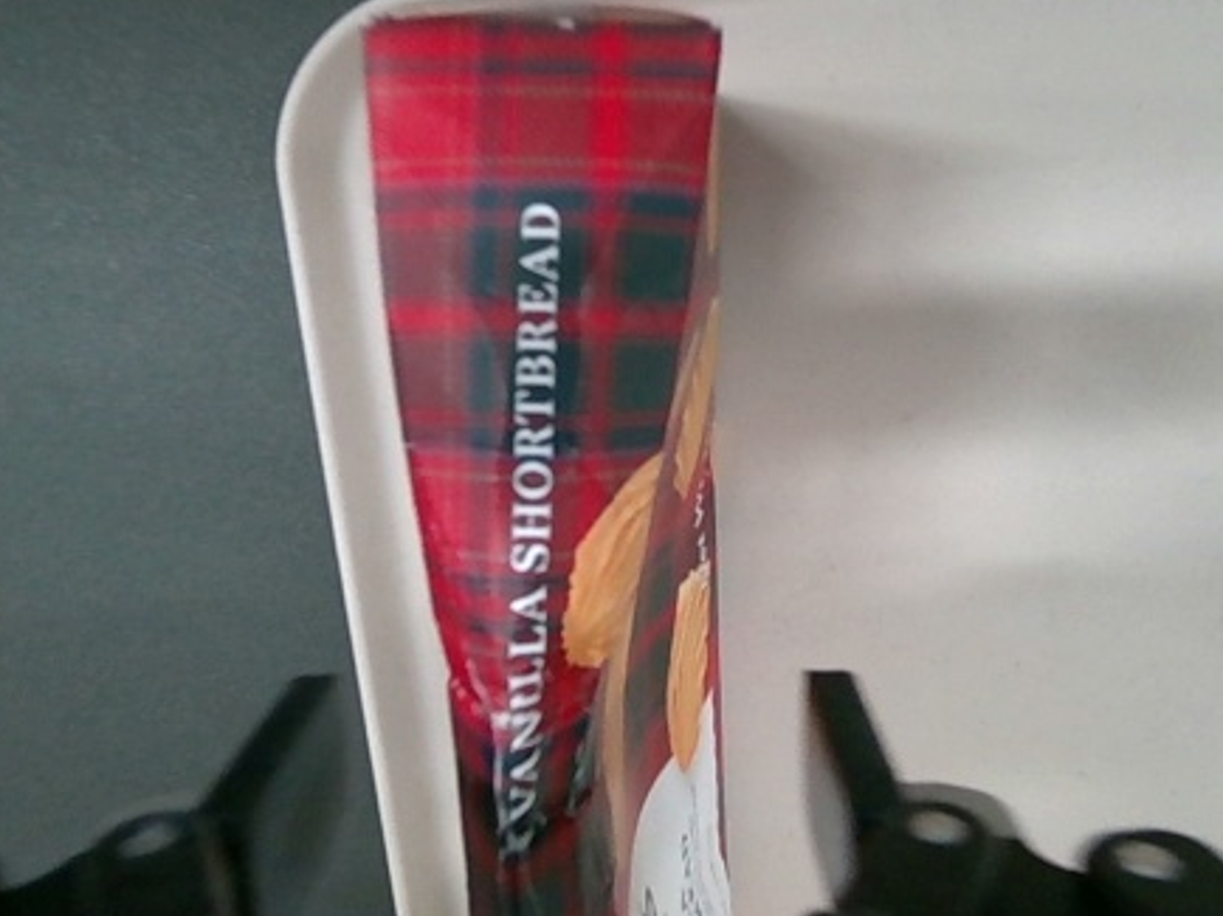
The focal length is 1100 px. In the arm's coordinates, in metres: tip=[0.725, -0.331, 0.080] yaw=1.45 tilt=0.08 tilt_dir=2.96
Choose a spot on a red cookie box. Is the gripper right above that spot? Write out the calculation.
Red cookie box: at (567, 567)
Going straight down, the gripper lands at: (564, 705)
Gap right in the image ~ 0.003 m
Gap up in the image ~ 0.032 m
Image right, in the arm's axes = (cos(yaw), sin(yaw)) = (cos(1.45), sin(1.45)) = (0.121, 0.993)
Image up, in the arm's axes = (-sin(yaw), cos(yaw)) = (-0.993, 0.121)
Move = gap right * image right + gap up * image up = 0.003 * (0.121, 0.993) + 0.032 * (-0.993, 0.121) = (-0.031, 0.007) m
Goal = tip + move = (0.725, -0.331) + (-0.031, 0.007) = (0.694, -0.324) m
Length of the move = sqrt((-0.031)**2 + 0.007**2) = 0.032 m
Lined up (within 0.02 m)? 0.032 >= 0.02, so no
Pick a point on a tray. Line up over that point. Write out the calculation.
Tray: at (1145, 370)
Going straight down, the gripper lands at: (564, 705)
Gap right in the image ~ 0.117 m
Gap up in the image ~ 0.041 m
Image right, in the arm's axes = (cos(yaw), sin(yaw)) = (cos(1.45), sin(1.45)) = (0.121, 0.993)
Image up, in the arm's axes = (-sin(yaw), cos(yaw)) = (-0.993, 0.121)
Move = gap right * image right + gap up * image up = 0.117 * (0.121, 0.993) + 0.041 * (-0.993, 0.121) = (-0.027, 0.121) m
Goal = tip + move = (0.725, -0.331) + (-0.027, 0.121) = (0.698, -0.210) m
Length of the move = sqrt((-0.027)**2 + 0.121**2) = 0.124 m
Lined up before the move (within 0.02 m)? 0.124 >= 0.02, so no
